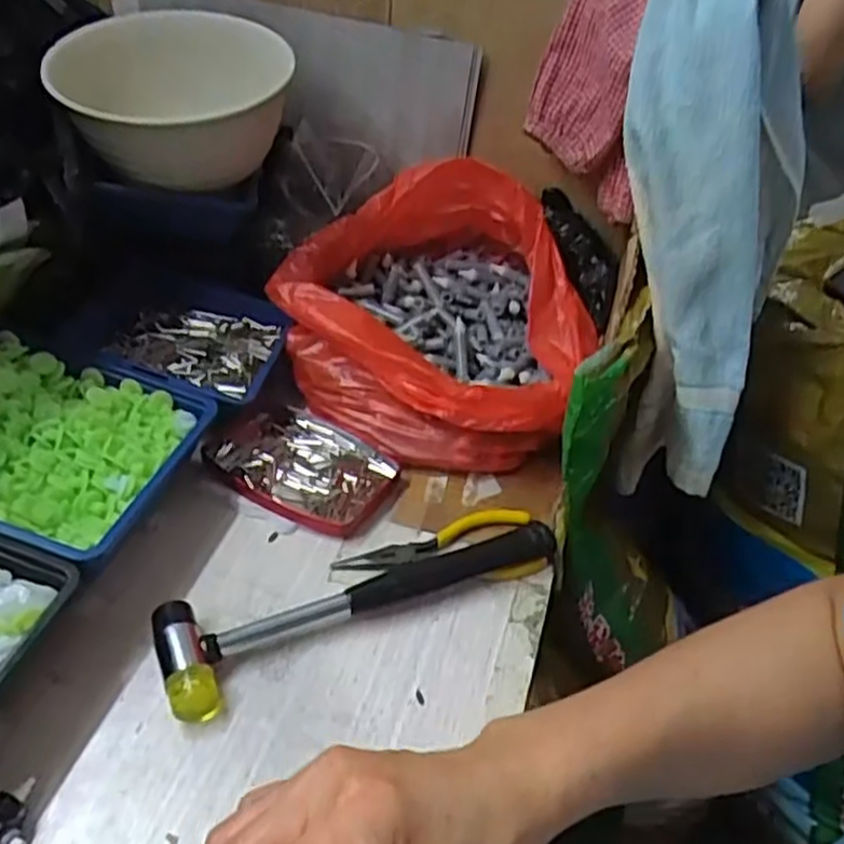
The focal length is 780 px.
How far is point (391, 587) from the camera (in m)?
0.434
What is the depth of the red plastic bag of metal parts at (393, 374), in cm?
58.0
